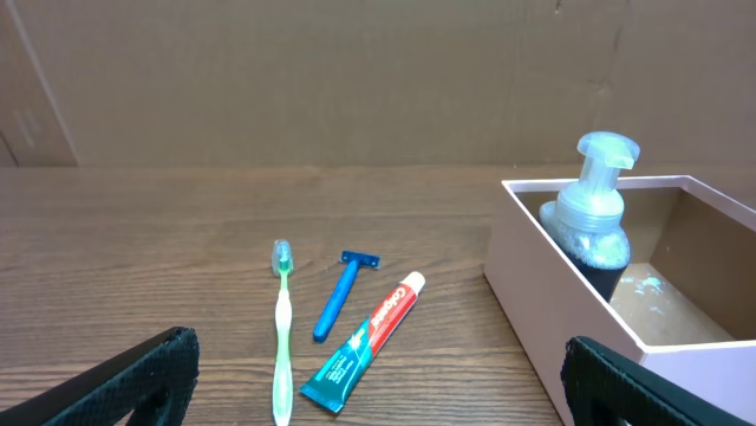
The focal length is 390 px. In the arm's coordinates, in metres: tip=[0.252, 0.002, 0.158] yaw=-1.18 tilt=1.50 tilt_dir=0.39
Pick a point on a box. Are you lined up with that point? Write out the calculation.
Box: pixel (676, 321)
Spot straight below the gripper: below the image
Offset right in the image ~ 0.266 m
Offset up in the image ~ 0.176 m
Image right, in the arm's axes = (cos(yaw), sin(yaw)) = (cos(-1.18), sin(-1.18)) = (0.381, -0.925)
Image up, in the arm's axes = (-sin(yaw), cos(yaw)) = (0.925, 0.381)
Move = offset right * image right + offset up * image up = 0.266 * (0.381, -0.925) + 0.176 * (0.925, 0.381) = (0.264, -0.179) m
New position = tip + move = (0.252, 0.002) + (0.264, -0.179) = (0.516, -0.177) m
Distance to move = sqrt(0.264**2 + (-0.179)**2) = 0.319 m
Lined up (within 0.02 m)? 0.319 >= 0.02, so no
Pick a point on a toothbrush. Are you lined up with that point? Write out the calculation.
Toothbrush: pixel (281, 264)
Spot straight below the gripper: below the image
Offset right in the image ~ -0.089 m
Offset up in the image ~ 0.232 m
Image right, in the arm's axes = (cos(yaw), sin(yaw)) = (cos(-1.18), sin(-1.18)) = (0.381, -0.925)
Image up, in the arm's axes = (-sin(yaw), cos(yaw)) = (0.925, 0.381)
Move = offset right * image right + offset up * image up = -0.089 * (0.381, -0.925) + 0.232 * (0.925, 0.381) = (0.181, 0.171) m
New position = tip + move = (0.252, 0.002) + (0.181, 0.171) = (0.433, 0.173) m
Distance to move = sqrt(0.181**2 + 0.171**2) = 0.249 m
Lined up (within 0.02 m)? 0.249 >= 0.02, so no
